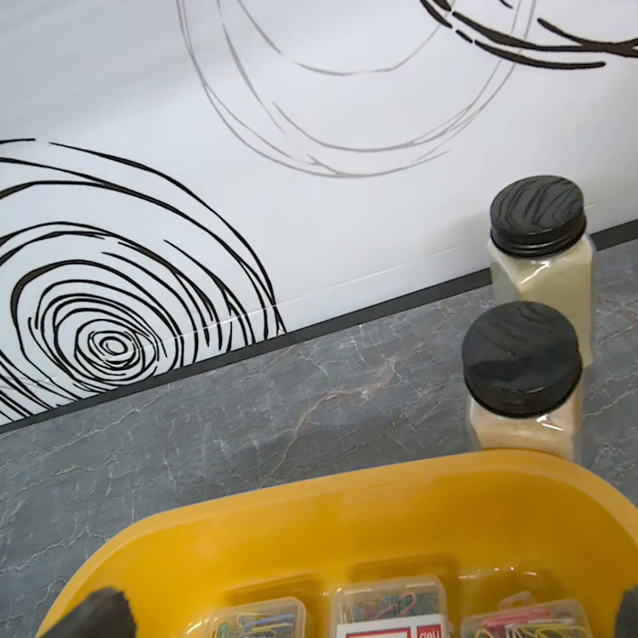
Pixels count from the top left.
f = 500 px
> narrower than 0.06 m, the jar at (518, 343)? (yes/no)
Yes
